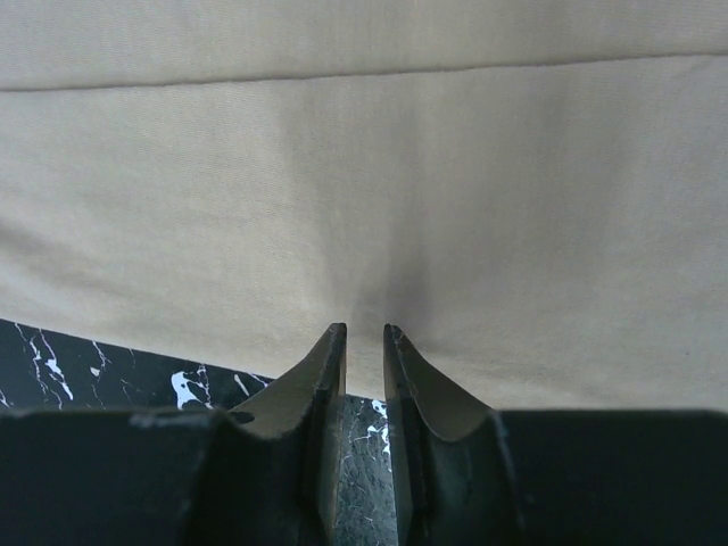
The lateral shift required before the jaws line up with the cloth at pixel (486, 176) is 3 centimeters to the right.
Depth-wise, along the approach, the cloth lies in front of the fingers by 2 centimeters.
